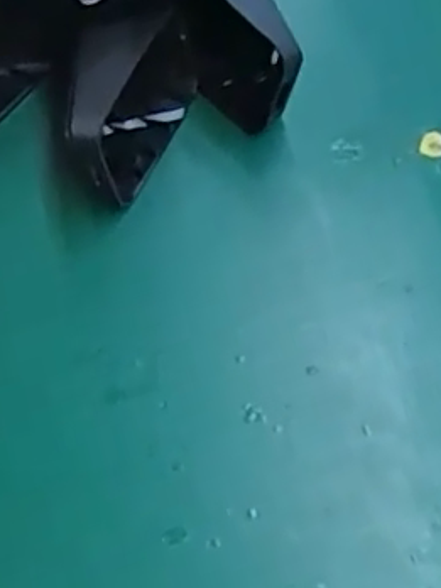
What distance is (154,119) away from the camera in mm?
363

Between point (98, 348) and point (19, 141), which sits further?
point (19, 141)

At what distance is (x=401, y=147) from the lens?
0.364 metres

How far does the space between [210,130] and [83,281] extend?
81 mm

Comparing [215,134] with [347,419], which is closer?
[347,419]

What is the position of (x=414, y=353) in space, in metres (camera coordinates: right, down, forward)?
(0.065, 0.020, 0.320)

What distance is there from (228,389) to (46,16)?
16.6 centimetres

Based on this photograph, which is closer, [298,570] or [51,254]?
[298,570]

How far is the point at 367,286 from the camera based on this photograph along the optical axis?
1.094 feet

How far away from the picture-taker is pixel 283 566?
285 mm

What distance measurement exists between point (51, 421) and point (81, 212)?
0.258 feet

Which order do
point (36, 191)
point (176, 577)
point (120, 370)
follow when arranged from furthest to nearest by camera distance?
point (36, 191), point (120, 370), point (176, 577)

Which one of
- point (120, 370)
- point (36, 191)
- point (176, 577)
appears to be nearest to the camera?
point (176, 577)

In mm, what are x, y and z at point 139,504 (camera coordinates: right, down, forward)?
(-24, 63, 293)

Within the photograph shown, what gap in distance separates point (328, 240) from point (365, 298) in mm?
26

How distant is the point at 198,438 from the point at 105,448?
29mm

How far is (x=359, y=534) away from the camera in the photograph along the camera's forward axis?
290mm

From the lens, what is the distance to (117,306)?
327 mm

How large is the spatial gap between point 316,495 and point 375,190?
119 mm

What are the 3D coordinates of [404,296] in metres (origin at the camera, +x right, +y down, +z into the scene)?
(0.064, 0.001, 0.331)

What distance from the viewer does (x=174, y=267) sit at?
1.096 ft

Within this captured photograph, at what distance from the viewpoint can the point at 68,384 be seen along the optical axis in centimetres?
31.3

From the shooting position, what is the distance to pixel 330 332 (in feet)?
1.067
